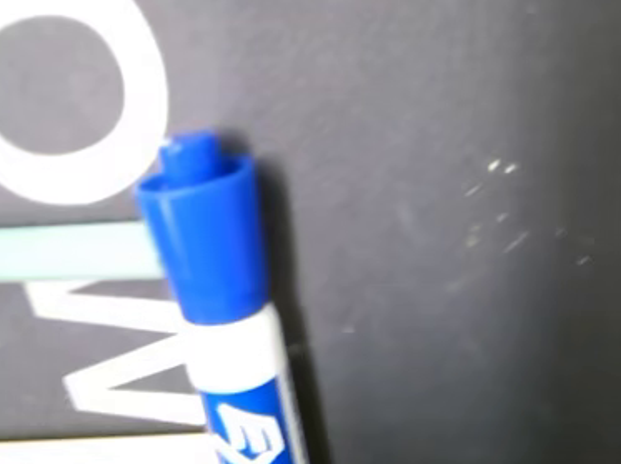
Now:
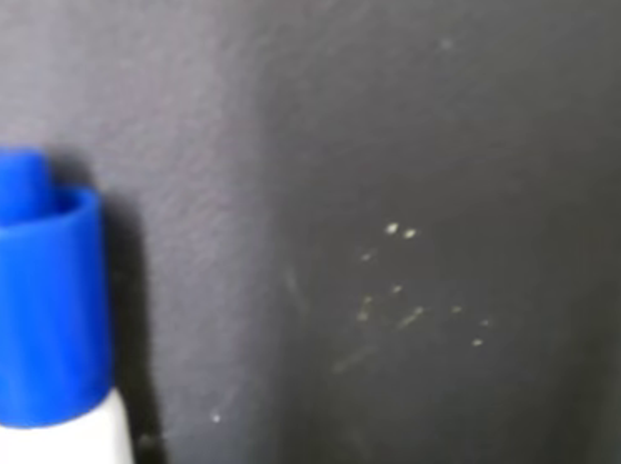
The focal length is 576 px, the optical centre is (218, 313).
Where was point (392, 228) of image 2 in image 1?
[493, 166]
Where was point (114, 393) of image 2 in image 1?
[270, 304]
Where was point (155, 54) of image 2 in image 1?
[292, 50]
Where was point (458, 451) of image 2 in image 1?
[571, 359]
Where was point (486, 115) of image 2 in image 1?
[573, 62]
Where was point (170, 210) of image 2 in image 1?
[307, 166]
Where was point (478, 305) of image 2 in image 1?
[580, 226]
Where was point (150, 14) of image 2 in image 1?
[287, 22]
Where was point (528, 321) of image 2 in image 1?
out of view
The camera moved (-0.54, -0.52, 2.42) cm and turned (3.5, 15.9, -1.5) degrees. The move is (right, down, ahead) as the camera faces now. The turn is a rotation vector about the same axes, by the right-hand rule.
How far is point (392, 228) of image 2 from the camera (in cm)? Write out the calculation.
In image 1: (493, 166)
Lens distortion: small
With the camera's turn undone = (493, 166) rotated by (-3.5, -15.9, 1.5) degrees = (316, 218)
Shift in x = 316 - 392 = -76 px
Pixels from centre = 316 - 218 = 98 px
Depth = (focal length * move right - pixels from centre * move ahead) / shift = (576 * (-0.54) - 98 * 2.42) / (-76) = (-311.04 - 237.16) / (-76) = -548.2 / (-76) = 7.2 cm
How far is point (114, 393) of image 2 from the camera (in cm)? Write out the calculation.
In image 1: (270, 304)
Lens distortion: small
With the camera's turn undone = (270, 304) rotated by (-3.5, -15.9, 1.5) degrees = (108, 339)
Shift in y = 339 - 393 = -54 px
Pixels from centre = 339 - 313 = 26 px
Depth = (focal length * move down - pixels from centre * move ahead) / shift = (576 * (-0.52) - 26 * 2.42) / (-54) = (-299.52 - 62.92) / (-54) = -362.44 / (-54) = 6.7 cm
